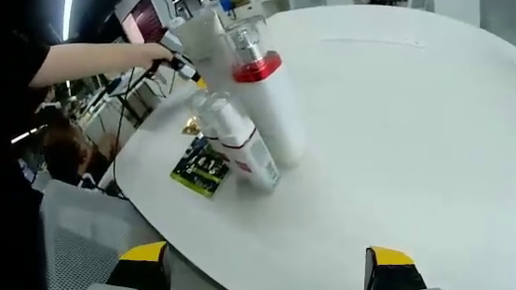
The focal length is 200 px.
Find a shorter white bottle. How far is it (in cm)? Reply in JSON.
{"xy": [247, 152], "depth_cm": 16.9}
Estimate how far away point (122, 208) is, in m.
0.293
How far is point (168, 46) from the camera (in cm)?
35.1
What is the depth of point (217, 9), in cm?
239.5
